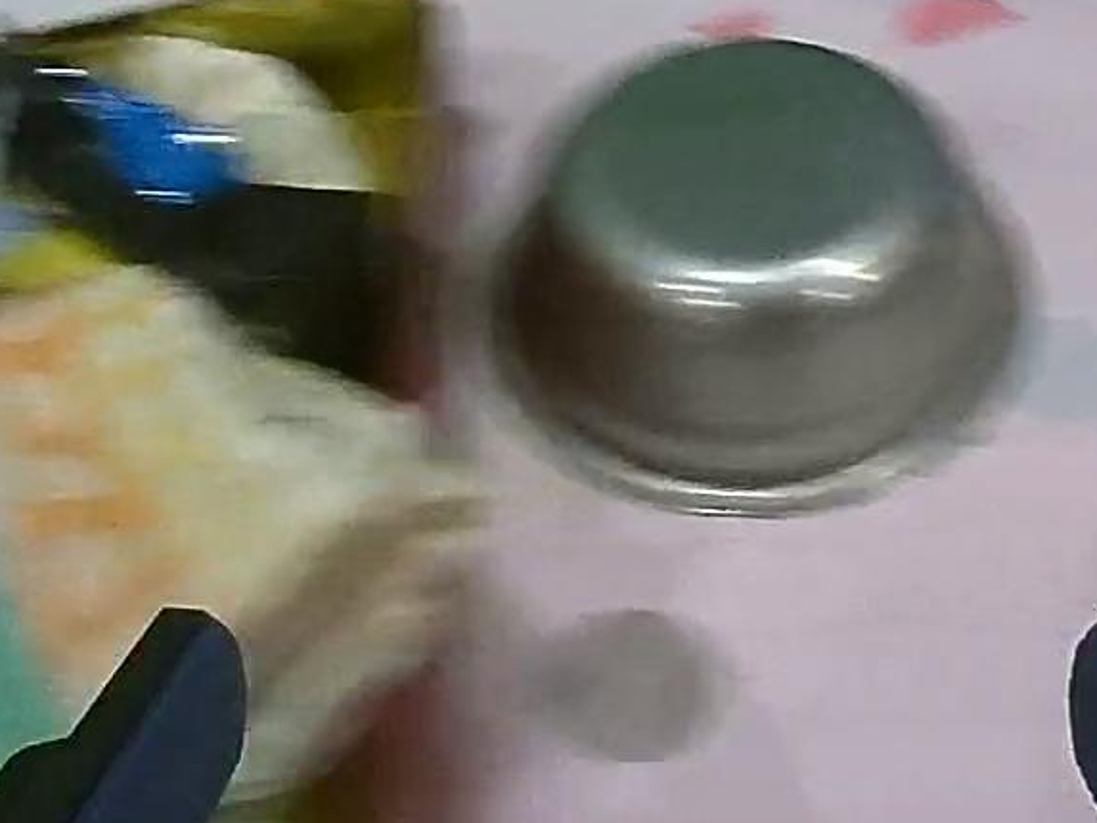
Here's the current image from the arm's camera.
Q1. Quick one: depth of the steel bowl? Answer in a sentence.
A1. In camera coordinates, the steel bowl has a depth of 9.0 inches.

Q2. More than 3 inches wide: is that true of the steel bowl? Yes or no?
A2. Yes

